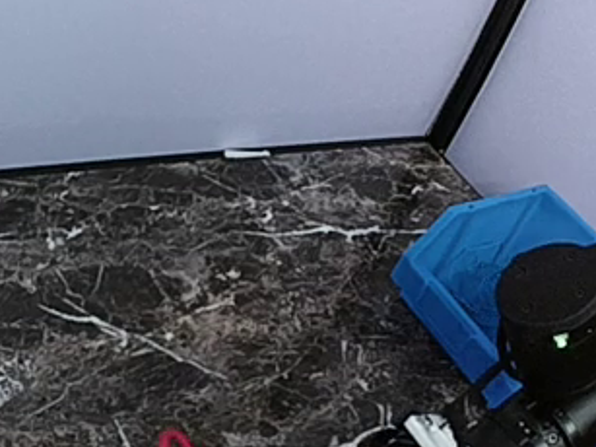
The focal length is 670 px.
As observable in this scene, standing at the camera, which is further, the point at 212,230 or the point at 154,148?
the point at 154,148

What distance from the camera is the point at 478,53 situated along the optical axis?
3.193 ft

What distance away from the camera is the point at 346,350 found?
62.8 centimetres

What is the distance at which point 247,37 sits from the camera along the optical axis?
722mm

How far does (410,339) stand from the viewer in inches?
26.43

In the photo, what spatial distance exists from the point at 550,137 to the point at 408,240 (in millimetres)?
307

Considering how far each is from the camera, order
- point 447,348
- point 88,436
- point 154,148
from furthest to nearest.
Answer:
point 154,148 > point 447,348 > point 88,436

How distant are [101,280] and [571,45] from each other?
707mm

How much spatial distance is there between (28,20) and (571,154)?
28.87 inches

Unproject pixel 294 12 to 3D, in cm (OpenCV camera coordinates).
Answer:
(0.0, -23.7, 73.2)

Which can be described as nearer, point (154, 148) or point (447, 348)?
point (447, 348)

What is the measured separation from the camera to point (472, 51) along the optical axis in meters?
0.977

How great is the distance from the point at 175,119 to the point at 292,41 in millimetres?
165

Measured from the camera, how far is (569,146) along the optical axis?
0.904 meters

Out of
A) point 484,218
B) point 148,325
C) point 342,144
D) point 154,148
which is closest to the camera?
point 148,325

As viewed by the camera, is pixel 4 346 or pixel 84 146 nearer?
pixel 4 346

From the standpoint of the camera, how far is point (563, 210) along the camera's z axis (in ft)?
2.499

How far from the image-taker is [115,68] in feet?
2.137

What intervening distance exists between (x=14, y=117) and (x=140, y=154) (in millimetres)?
170

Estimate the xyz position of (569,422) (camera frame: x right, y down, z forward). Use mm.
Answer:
(151, 106, 334)

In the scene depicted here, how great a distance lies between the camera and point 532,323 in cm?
30.5

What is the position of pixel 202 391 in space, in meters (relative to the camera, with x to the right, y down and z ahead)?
(-0.075, 0.138, 0.532)

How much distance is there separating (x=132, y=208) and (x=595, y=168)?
0.628 meters
